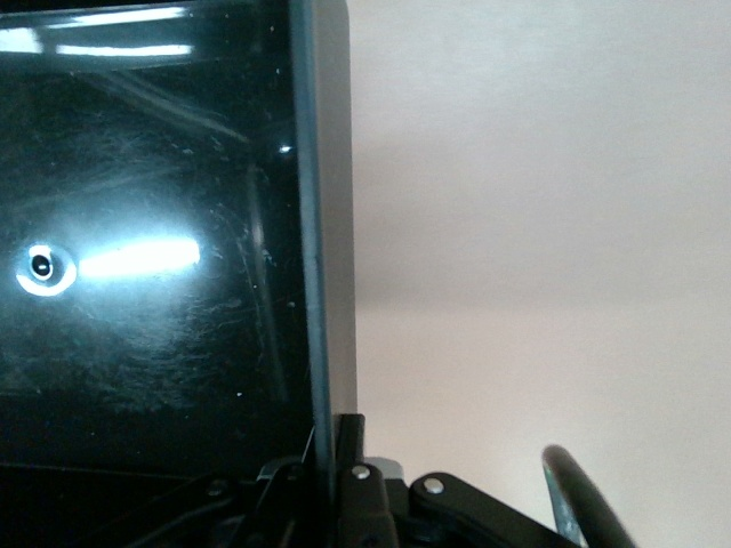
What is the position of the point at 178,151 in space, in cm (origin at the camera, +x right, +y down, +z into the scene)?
(-9.0, -5.9, 21.0)

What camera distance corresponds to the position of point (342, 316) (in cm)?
13.9

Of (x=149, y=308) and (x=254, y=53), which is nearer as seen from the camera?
(x=254, y=53)

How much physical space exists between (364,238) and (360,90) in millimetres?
123

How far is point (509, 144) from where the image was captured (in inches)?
14.27

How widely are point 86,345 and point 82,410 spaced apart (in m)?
0.040

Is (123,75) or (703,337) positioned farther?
(703,337)

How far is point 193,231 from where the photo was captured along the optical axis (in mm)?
219

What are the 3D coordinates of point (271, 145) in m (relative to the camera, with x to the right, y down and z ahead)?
(-0.045, -0.060, 0.204)

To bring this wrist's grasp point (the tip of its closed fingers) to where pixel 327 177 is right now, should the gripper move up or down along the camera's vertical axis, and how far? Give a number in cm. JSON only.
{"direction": "up", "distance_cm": 8.4}

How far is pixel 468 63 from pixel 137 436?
0.345 meters

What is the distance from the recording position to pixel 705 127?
0.351m

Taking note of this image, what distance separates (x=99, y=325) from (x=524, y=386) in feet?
1.237

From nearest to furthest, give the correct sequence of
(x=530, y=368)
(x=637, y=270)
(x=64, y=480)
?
(x=64, y=480)
(x=637, y=270)
(x=530, y=368)

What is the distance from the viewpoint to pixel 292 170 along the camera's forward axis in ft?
0.671

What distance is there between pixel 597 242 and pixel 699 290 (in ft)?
0.361

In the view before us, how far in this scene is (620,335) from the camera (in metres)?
0.420

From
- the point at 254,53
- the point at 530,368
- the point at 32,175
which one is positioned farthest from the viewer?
the point at 530,368

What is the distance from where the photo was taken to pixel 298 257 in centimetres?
21.4

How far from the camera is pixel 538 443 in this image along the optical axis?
0.470 m

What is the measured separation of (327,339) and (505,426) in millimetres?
408

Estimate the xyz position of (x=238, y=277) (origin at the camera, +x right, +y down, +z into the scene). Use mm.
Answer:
(-66, 1, 223)

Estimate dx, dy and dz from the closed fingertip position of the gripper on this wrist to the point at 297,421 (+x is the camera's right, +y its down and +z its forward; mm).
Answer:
(-26, 17, 68)

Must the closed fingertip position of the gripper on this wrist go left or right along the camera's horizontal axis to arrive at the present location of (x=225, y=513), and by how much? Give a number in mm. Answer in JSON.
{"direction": "left", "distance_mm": 23}

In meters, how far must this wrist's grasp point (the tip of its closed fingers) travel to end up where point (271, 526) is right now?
0.075

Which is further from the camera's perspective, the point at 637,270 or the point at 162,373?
the point at 637,270

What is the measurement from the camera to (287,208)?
0.211 m
